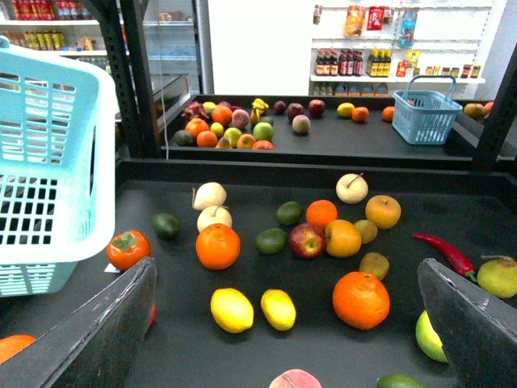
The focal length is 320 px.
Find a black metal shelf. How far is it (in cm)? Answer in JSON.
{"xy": [178, 340], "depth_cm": 57.2}
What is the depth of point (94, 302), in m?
0.08
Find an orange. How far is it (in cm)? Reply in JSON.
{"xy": [216, 246], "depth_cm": 68.1}
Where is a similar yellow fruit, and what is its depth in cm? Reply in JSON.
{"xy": [232, 309], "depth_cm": 56.6}
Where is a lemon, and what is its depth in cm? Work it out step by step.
Pixel: (279, 309)
Endpoints: (269, 289), (288, 329)
Span in the image = sqrt((288 - 269)**2 + (329 - 289)**2) = 44 px
True span ~ 8.0 cm
Distance from the camera = focal length * true span / span in the image = 320 * 8.0 / 44 = 58.2 cm
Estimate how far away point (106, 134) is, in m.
0.35
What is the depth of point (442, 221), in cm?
87.6
